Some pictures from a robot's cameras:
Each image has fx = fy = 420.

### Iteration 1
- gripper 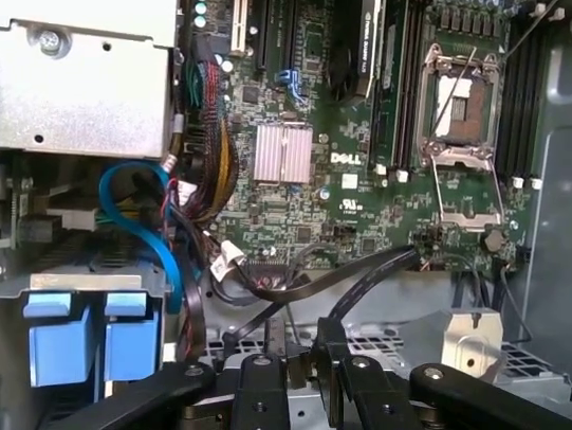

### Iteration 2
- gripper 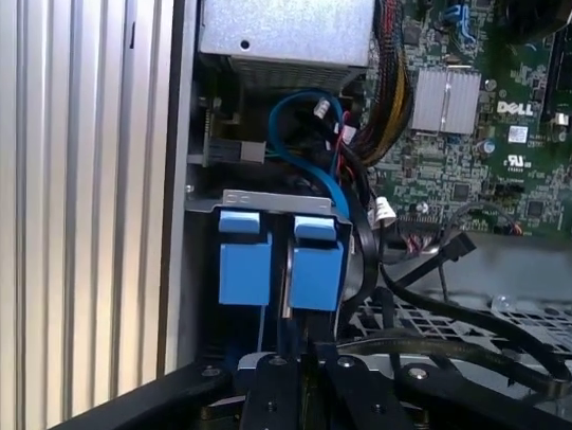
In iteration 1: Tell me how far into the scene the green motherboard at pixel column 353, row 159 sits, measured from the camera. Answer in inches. 13.5 inches
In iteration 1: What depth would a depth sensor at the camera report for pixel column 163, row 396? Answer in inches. 3.9 inches
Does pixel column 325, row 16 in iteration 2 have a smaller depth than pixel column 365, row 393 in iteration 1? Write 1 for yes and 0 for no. 0
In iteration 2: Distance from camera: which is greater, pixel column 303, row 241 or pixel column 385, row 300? pixel column 385, row 300
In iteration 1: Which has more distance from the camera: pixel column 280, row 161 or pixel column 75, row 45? pixel column 280, row 161
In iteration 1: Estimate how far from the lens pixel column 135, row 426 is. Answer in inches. 3.6 inches
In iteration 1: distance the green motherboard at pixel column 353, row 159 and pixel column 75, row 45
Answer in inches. 9.2 inches
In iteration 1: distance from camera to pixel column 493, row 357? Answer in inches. 12.0 inches
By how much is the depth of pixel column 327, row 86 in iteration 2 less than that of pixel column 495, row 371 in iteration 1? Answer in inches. 3.1 inches
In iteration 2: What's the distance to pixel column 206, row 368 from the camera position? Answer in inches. 4.4 inches
